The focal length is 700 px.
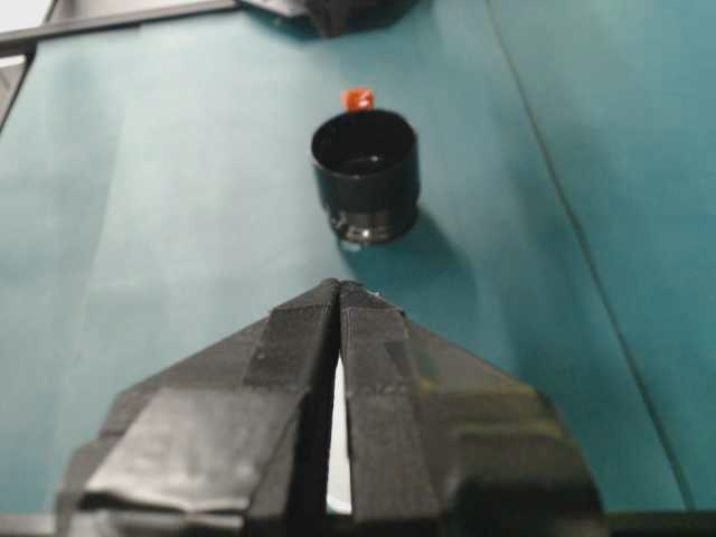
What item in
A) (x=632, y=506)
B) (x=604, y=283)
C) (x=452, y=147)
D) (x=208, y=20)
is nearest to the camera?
(x=632, y=506)

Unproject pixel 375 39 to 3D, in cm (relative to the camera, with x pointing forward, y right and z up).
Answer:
(67.1, 0.3, 25.2)

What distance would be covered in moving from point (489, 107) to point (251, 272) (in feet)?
0.813

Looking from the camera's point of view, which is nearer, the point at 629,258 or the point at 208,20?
the point at 629,258

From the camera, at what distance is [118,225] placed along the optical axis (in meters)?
0.530

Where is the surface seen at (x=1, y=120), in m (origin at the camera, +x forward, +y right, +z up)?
(0.649, -0.347, 0.170)

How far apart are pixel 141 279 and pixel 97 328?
4.7 centimetres

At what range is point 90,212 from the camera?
0.545 meters

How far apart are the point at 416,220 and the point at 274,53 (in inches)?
11.23

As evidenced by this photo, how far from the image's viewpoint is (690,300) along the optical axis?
426 millimetres

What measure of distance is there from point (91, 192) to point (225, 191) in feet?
0.376

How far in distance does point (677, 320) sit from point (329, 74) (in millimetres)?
383

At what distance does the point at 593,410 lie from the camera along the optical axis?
38.4 centimetres

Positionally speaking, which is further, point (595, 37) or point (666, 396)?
point (595, 37)

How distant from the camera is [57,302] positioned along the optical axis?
1.585 feet

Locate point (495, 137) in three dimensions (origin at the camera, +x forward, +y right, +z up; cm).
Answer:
(55.2, 9.7, 13.0)

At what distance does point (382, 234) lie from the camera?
477 mm

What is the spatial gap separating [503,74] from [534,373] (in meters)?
0.317

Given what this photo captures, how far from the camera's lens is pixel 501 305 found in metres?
0.439

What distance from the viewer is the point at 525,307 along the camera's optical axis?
0.436m

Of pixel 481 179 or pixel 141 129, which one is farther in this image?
pixel 141 129

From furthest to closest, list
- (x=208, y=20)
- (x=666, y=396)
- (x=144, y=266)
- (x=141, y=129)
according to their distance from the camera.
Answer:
(x=208, y=20) → (x=141, y=129) → (x=144, y=266) → (x=666, y=396)

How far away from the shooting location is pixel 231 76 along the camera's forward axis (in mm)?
654
